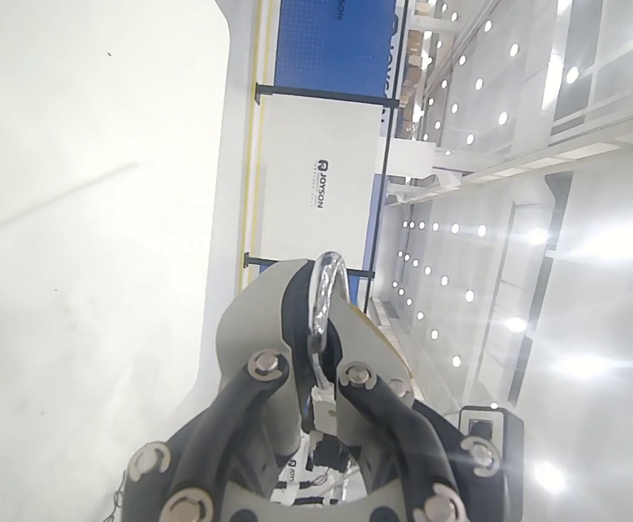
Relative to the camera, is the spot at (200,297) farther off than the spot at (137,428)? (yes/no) Yes.
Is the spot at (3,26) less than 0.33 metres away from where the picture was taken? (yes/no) Yes.
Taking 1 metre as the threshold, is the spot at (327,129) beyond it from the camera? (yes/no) Yes.
